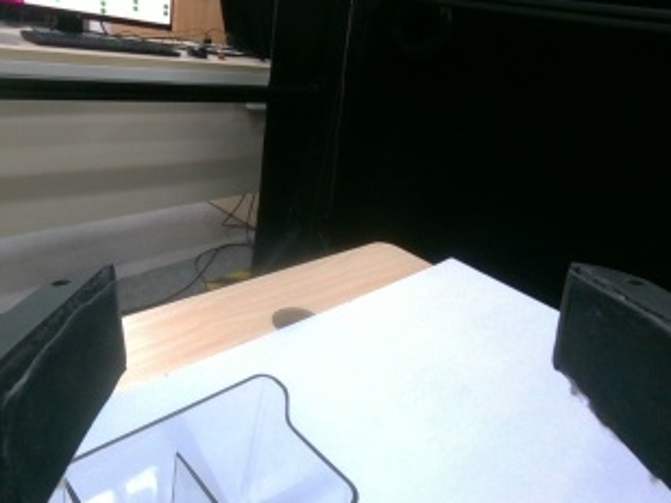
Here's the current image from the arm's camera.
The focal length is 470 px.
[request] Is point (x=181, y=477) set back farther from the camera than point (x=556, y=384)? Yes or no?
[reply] No
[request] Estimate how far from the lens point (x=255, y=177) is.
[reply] Approximately 1.91 meters
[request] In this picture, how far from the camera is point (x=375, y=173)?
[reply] Approximately 1.58 meters
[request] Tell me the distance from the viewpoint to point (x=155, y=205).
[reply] Approximately 1.59 meters
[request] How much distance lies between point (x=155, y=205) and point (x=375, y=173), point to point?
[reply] Approximately 0.76 meters
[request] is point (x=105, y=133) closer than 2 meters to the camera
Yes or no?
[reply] Yes
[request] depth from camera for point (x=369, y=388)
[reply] Approximately 0.36 meters
